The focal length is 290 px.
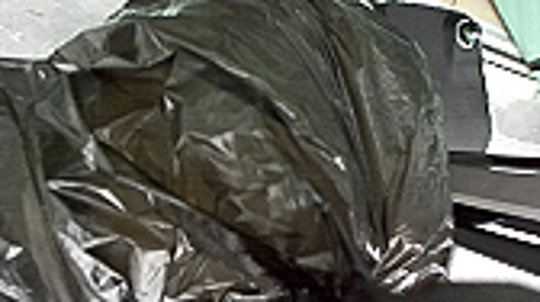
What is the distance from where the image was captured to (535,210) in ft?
0.613

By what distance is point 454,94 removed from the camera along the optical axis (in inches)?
21.88

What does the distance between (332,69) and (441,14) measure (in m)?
0.565

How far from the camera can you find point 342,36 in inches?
5.96

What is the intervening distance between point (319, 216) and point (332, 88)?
0.200ft

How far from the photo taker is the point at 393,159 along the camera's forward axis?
0.450ft

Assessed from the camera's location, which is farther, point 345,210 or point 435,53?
point 435,53

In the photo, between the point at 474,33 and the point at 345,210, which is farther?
the point at 474,33

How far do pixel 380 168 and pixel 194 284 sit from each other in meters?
0.101

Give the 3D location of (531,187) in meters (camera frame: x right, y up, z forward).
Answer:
(0.174, -0.025, 0.193)

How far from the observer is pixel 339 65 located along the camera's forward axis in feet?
0.483

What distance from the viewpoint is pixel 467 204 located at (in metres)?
0.229

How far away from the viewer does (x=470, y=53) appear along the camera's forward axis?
0.578 metres

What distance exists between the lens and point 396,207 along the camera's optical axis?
0.433 feet

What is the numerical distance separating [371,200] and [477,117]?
1.854 feet

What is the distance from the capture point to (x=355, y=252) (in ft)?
0.403

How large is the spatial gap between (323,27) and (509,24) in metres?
1.077

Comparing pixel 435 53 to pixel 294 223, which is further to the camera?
pixel 435 53

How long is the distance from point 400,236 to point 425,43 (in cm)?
53.6

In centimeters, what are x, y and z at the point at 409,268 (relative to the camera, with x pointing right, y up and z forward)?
(6.3, -5.3, 13.1)

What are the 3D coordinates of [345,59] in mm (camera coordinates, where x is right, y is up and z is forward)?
(38, 46, 148)
